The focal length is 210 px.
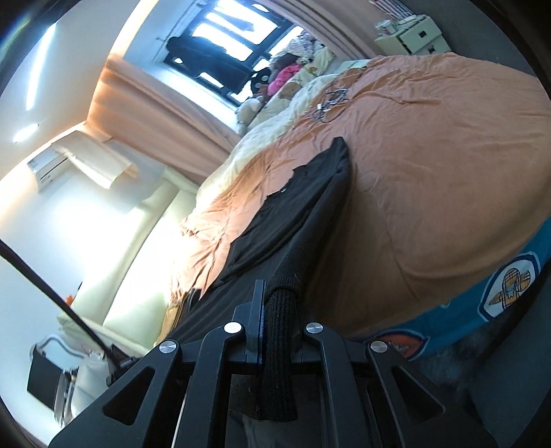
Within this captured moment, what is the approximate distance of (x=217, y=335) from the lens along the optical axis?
7.8 cm

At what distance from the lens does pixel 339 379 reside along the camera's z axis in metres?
0.054

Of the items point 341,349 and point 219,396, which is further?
point 341,349

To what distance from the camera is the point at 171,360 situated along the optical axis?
6.0 centimetres

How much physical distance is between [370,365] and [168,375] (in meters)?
0.071

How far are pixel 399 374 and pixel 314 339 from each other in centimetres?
3.8

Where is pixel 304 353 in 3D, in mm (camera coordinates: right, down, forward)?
(13, 49, 75)

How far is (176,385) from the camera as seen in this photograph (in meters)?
0.057

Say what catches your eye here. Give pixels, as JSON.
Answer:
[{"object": "small cabinet", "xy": [413, 34]}, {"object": "wall air conditioner", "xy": [48, 165]}]

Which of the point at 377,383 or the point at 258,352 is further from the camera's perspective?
the point at 258,352

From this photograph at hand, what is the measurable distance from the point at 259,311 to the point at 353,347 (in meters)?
0.045

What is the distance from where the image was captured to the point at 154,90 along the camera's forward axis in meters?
1.280

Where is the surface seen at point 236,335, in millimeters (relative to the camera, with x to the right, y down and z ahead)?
(-15, 43, 79)

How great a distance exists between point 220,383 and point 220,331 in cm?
2.8

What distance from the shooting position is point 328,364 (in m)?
0.062

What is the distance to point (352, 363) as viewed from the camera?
6.7 cm

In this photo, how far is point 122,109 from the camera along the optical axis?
1.362 meters
